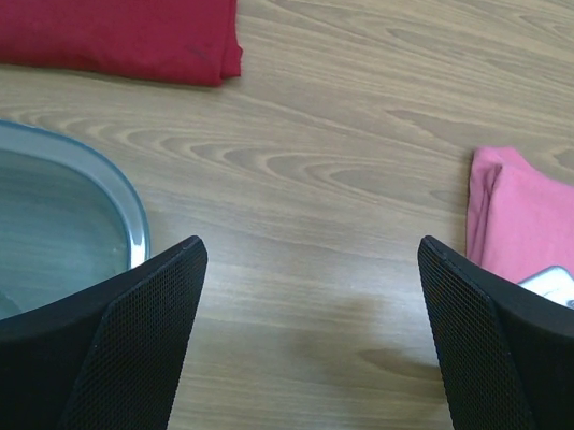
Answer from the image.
How far away from the fingertips is the pink cloth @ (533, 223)? Answer: 31.7 cm
